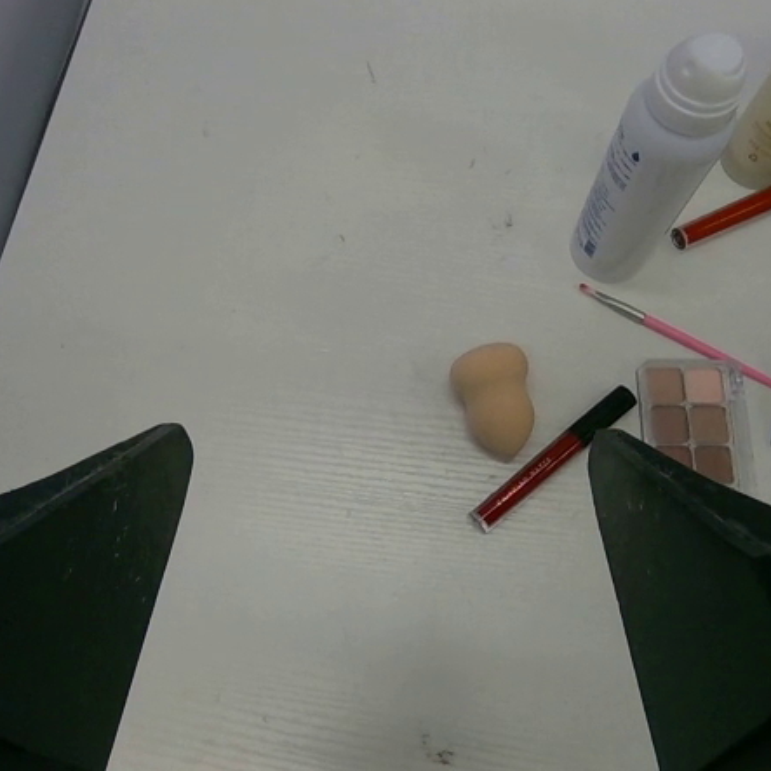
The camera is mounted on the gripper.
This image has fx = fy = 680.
**Suppose the image were accidentally flipped left-to-right. On which side of centre would the white bottle near x=674, y=127 then be, left or right?**
Left

**In the camera's view, which way, left or right, should the white bottle near x=674, y=127 be pushed to move it toward the gripper?**
Left

